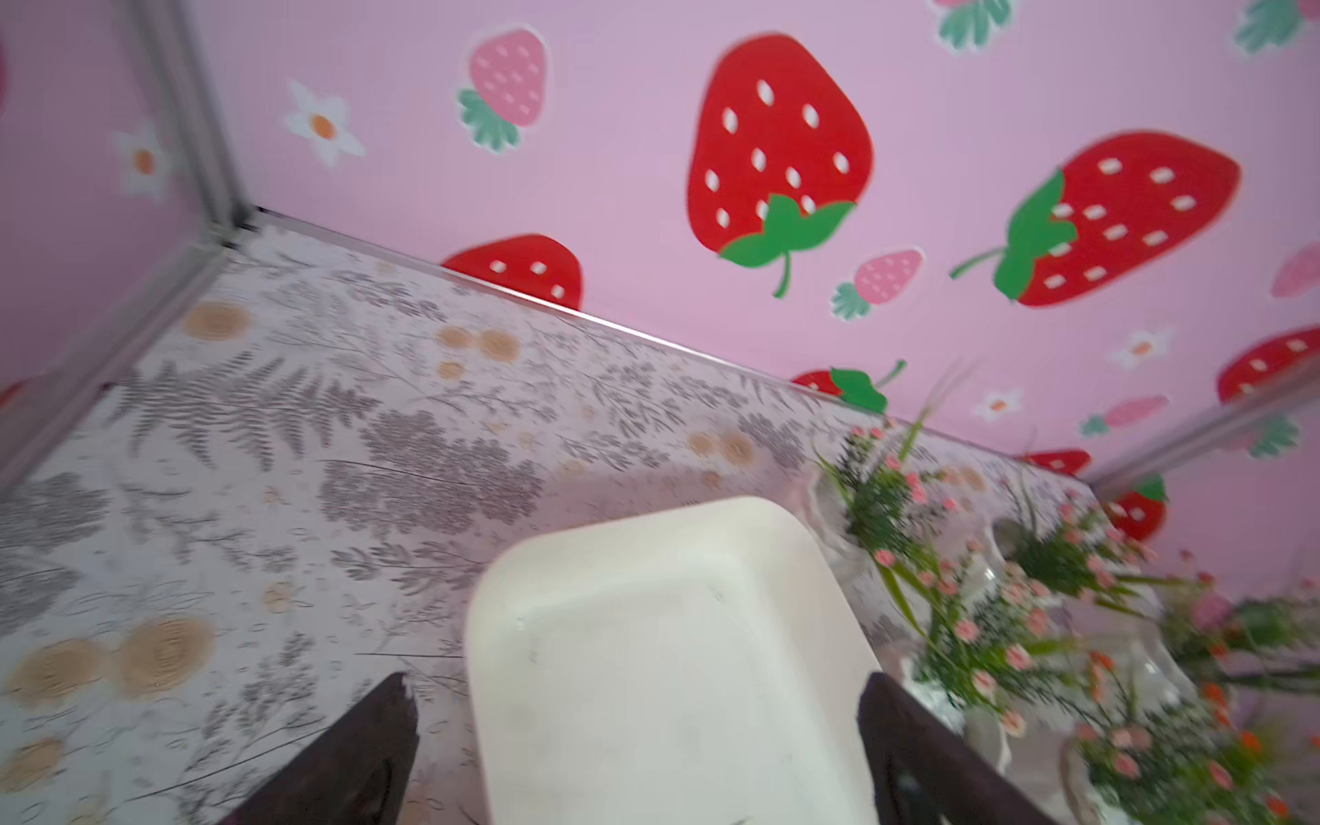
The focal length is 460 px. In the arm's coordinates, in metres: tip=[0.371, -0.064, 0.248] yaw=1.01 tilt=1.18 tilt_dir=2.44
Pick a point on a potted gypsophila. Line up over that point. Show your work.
Potted gypsophila: at (1157, 766)
Going straight down, the gripper lands at: (508, 781)
Error right in the image ≈ 0.379 m
Error up in the image ≈ 0.009 m
Image right, in the arm's axes = (cos(yaw), sin(yaw)) = (cos(1.01), sin(1.01)) = (0.532, 0.847)
Image up, in the arm's axes = (-sin(yaw), cos(yaw)) = (-0.847, 0.532)
Move = error right · image right + error up · image up = 0.379 · (0.532, 0.847) + 0.009 · (-0.847, 0.532) = (0.194, 0.326) m
New position = tip + move = (0.371, -0.064) + (0.194, 0.326) = (0.565, 0.262) m
Length of the move = √(0.194² + 0.326²) = 0.379 m
Lined up to begin with (within 0.02 m)? 0.379 ≥ 0.02, so no
